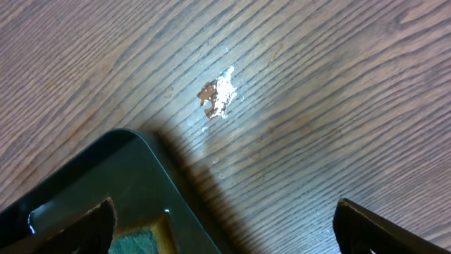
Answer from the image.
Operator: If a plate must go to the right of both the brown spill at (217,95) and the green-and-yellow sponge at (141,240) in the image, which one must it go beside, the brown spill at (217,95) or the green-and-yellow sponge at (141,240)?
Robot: The brown spill
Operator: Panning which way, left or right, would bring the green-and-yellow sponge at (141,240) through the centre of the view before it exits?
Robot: Left
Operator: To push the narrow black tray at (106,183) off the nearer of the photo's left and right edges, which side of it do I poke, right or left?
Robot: Right
